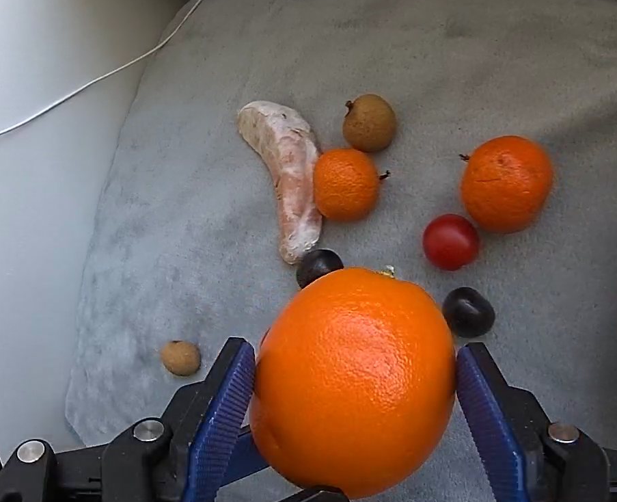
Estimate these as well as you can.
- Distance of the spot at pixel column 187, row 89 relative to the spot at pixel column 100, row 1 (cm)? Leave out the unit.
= 14.2
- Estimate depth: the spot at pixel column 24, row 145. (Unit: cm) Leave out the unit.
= 31.5
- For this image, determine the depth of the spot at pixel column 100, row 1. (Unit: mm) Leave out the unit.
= 312
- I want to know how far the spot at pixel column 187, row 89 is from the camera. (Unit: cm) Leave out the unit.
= 32.1
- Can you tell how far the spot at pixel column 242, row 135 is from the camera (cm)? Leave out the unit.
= 27.0
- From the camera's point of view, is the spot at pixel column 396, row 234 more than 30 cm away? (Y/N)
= N.
